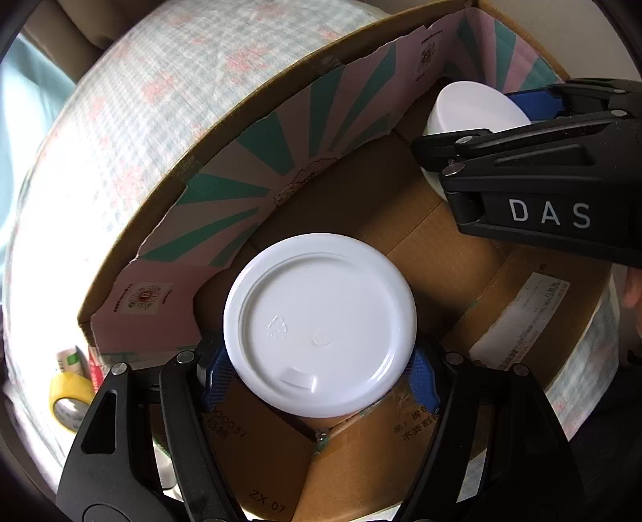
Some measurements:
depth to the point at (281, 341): 0.083 m
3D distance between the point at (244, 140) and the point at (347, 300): 0.077 m
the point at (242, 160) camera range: 0.103 m
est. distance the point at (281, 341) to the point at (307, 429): 0.134 m
